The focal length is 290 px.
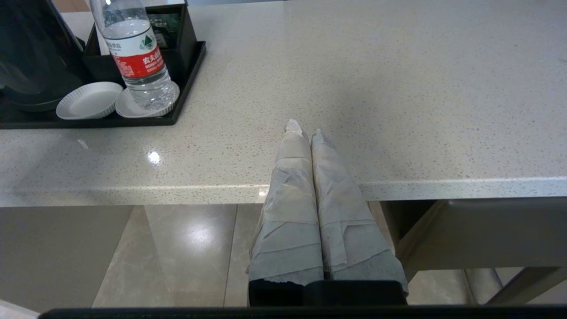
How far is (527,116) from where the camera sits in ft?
1.268

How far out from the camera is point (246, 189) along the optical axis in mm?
336

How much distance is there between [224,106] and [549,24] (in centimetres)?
62.5

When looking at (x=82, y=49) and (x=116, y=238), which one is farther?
(x=116, y=238)

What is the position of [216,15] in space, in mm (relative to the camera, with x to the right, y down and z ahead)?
(-149, -318, 617)

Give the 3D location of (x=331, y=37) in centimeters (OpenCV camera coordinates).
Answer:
(8.7, -23.1, 52.9)

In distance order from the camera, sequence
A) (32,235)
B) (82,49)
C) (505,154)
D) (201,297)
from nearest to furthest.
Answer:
(505,154)
(82,49)
(32,235)
(201,297)

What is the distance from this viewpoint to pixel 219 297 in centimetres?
109.4

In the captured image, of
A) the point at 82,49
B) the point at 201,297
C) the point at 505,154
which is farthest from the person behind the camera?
the point at 201,297

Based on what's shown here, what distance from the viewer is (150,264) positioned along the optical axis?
1.203 m

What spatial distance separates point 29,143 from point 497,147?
24.58 inches

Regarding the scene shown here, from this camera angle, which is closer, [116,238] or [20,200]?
[20,200]

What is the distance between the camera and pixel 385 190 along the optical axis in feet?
1.114

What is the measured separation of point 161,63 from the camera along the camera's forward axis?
0.402 m

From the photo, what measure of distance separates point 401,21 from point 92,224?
1.258 m

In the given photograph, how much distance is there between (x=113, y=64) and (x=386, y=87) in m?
0.435

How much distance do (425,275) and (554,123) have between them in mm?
910

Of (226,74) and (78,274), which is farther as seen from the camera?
(78,274)

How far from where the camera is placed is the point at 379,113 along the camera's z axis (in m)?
0.398

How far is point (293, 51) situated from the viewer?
0.505 metres

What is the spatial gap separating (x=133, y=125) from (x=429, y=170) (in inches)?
15.64

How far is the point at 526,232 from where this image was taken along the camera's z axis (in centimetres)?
41.7

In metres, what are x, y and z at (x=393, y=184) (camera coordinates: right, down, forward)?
(0.127, 0.027, 0.332)
